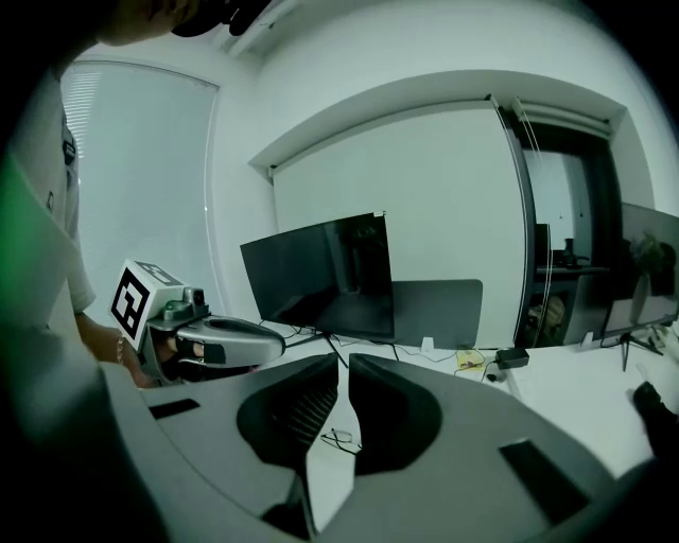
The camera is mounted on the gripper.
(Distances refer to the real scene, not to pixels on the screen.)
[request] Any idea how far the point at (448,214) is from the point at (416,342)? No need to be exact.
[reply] 52 cm.
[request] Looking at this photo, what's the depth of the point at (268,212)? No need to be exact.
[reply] 102 cm.
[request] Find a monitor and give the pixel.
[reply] (318,277)
